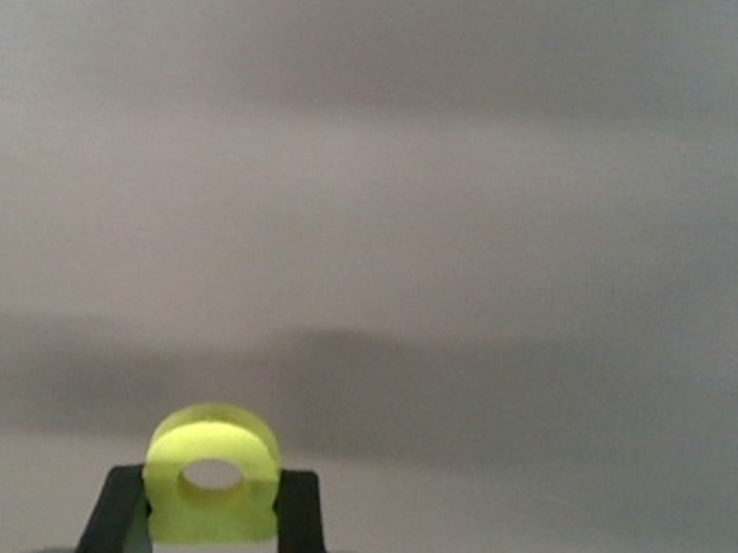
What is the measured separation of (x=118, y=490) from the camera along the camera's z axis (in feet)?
0.480

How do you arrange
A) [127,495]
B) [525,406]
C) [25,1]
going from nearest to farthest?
[127,495] → [25,1] → [525,406]

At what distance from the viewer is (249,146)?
0.602 ft

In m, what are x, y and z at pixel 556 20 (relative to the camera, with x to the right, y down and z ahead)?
(0.039, -0.054, 0.178)

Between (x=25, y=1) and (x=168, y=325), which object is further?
(x=168, y=325)

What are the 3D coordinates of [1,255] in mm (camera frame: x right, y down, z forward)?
(-86, -5, 189)

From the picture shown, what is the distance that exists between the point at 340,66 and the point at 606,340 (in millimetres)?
92

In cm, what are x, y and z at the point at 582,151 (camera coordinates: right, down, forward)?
(4.6, -2.8, 19.0)

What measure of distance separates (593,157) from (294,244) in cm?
6.9

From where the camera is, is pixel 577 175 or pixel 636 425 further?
pixel 636 425

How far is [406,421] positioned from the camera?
8.49 inches

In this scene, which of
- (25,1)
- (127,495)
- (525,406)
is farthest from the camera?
(525,406)

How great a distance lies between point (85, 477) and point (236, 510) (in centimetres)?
8.2

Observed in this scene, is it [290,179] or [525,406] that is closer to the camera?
[290,179]

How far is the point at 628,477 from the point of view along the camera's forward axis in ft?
0.746

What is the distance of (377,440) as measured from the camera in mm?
217

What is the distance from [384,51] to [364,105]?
0.040 ft

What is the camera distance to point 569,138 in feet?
0.618

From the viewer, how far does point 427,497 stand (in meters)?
0.226

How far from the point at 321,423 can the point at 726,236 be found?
0.105 m

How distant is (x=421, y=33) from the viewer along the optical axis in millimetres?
176

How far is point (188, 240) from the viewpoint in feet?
0.628

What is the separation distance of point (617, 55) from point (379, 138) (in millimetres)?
53
